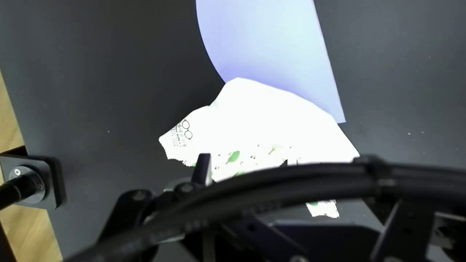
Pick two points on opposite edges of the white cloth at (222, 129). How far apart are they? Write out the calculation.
Physical span ≈ 20.3 cm
Endpoints: (159, 139), (329, 114)
Apparent span = √((329 - 159)² + (139 - 114)²) = 172 px
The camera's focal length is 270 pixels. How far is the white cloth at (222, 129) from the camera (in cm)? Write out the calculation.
Depth = focal length · physical span / apparent span = 270 · 20.3 / 172 = 31.9 cm
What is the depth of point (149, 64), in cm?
31.0
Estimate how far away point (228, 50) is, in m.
0.292
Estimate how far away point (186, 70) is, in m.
0.305
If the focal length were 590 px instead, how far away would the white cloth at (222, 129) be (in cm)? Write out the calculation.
Depth = focal length · physical span / apparent span = 590 · 20.3 / 172 = 69.6 cm
